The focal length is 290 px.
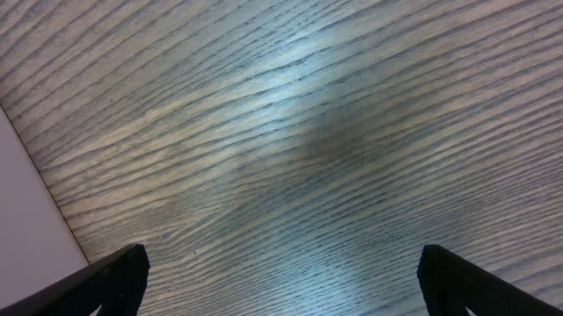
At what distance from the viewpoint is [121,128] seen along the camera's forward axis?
0.174m

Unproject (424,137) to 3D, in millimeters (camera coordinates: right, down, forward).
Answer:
(79, -11, 154)

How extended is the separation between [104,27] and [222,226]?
13.7 centimetres

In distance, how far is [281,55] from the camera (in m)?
0.156

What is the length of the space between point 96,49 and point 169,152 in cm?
7.4

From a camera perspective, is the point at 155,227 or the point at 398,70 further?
the point at 155,227

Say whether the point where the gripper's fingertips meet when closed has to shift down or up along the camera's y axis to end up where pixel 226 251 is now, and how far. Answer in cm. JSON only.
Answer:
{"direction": "down", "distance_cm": 2.5}

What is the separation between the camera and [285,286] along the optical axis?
179mm

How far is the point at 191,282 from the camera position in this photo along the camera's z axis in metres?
0.187

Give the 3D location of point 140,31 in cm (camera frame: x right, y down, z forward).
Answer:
(-8.0, -7.2, 16.3)

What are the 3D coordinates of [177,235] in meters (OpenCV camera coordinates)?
(-0.065, 0.051, 0.182)

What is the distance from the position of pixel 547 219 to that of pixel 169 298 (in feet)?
0.758

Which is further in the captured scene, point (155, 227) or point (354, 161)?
point (155, 227)

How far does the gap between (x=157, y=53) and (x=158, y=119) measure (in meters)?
0.038

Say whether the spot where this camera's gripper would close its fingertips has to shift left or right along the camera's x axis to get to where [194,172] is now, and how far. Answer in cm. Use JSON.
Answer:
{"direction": "left", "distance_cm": 5.1}

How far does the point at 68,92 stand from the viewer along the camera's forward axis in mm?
175

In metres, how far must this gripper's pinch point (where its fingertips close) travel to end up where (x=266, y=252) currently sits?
0.085

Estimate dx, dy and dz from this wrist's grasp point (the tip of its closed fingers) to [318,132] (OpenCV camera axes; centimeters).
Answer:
(2.2, -4.9, 6.6)

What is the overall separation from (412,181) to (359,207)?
3.3 cm

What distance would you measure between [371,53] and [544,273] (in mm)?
156

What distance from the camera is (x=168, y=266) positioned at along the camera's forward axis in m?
0.187

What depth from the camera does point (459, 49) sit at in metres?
0.145

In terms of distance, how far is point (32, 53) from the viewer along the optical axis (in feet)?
0.568

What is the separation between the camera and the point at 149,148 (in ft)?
0.572

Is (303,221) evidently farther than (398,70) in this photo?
Yes
